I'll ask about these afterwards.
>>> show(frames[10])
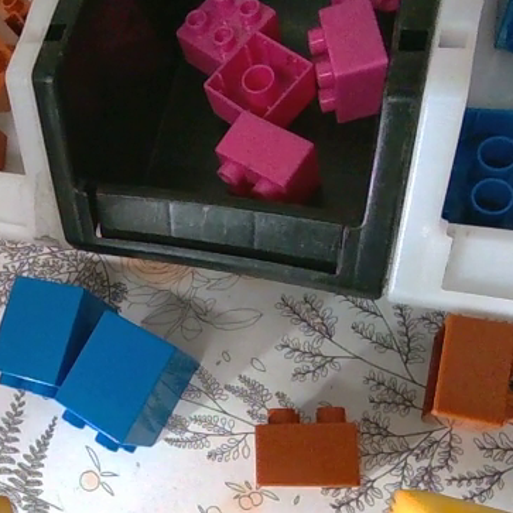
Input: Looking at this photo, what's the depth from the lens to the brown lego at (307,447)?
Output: 17 centimetres
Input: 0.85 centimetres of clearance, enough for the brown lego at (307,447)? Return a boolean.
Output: False
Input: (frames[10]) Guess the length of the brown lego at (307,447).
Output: 3 centimetres
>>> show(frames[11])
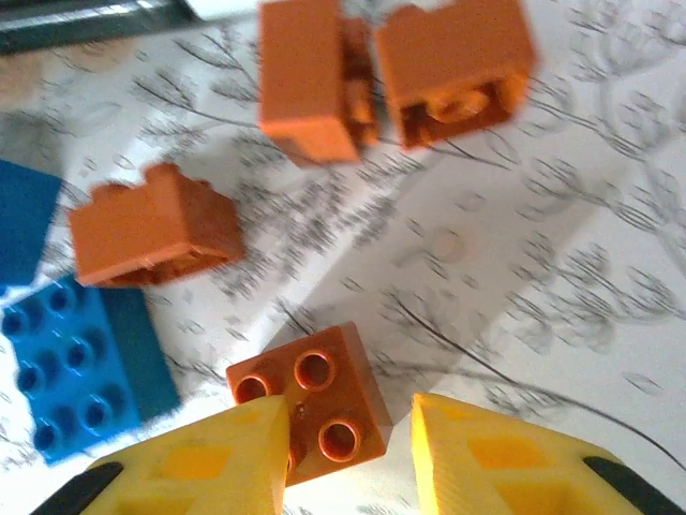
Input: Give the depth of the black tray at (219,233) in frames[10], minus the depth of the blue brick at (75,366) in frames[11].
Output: 8 centimetres
